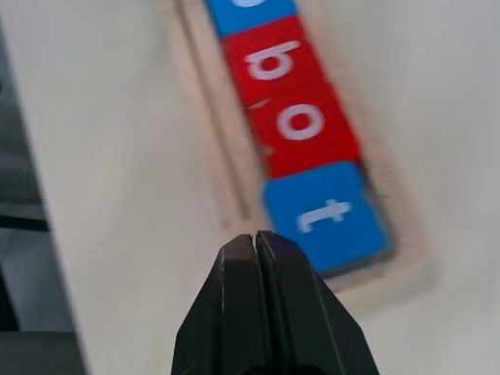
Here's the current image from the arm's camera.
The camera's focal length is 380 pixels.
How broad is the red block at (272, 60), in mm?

31 millimetres

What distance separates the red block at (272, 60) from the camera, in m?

0.139 metres

